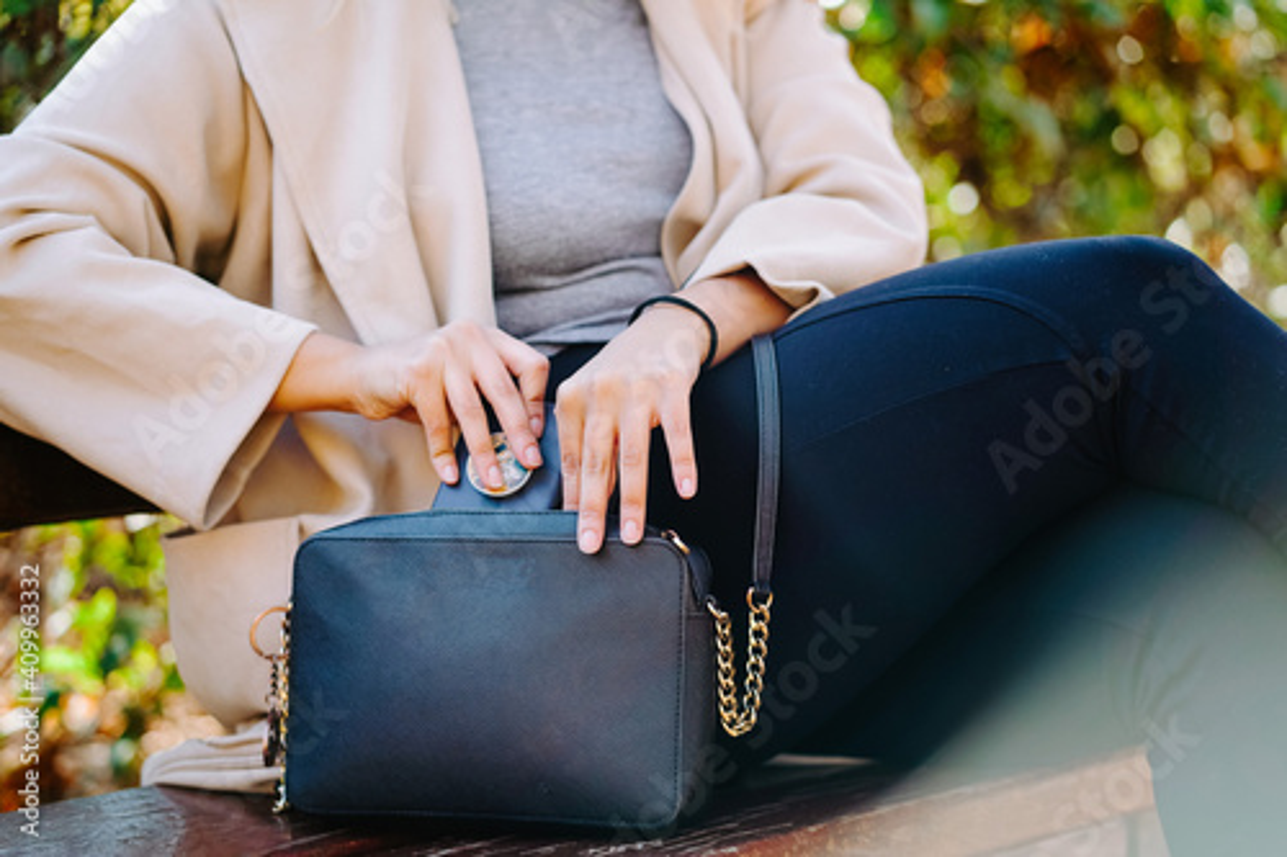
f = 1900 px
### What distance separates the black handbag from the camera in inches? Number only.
37.6

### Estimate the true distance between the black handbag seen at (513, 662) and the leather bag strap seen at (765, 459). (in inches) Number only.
7.0

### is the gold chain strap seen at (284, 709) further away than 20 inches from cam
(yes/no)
yes

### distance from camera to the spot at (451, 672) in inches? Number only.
37.8

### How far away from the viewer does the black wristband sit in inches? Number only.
42.7

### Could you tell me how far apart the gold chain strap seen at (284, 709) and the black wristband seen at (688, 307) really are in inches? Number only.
12.5

